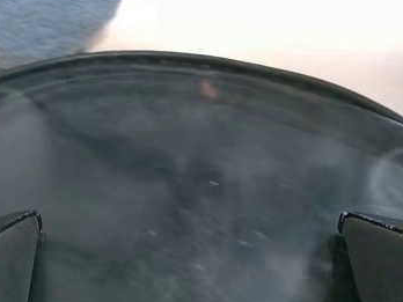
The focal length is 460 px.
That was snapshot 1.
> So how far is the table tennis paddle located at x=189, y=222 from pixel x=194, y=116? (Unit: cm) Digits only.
4.0
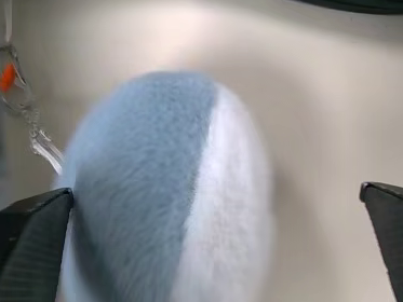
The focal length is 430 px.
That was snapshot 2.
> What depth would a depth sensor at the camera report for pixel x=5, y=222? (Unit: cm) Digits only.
7.4
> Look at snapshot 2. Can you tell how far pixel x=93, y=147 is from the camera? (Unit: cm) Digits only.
9.9
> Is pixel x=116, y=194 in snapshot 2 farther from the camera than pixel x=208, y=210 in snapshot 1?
No
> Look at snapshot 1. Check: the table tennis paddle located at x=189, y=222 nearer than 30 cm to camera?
Yes
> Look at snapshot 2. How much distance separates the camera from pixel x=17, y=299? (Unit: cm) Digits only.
6.8
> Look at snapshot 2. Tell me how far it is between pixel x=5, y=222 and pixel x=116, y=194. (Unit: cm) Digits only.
2.4
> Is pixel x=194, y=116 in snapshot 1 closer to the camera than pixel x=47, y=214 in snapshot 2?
No
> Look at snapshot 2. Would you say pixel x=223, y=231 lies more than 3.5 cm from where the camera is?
Yes
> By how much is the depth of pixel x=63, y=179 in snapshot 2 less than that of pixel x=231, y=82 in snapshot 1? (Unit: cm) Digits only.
4.4
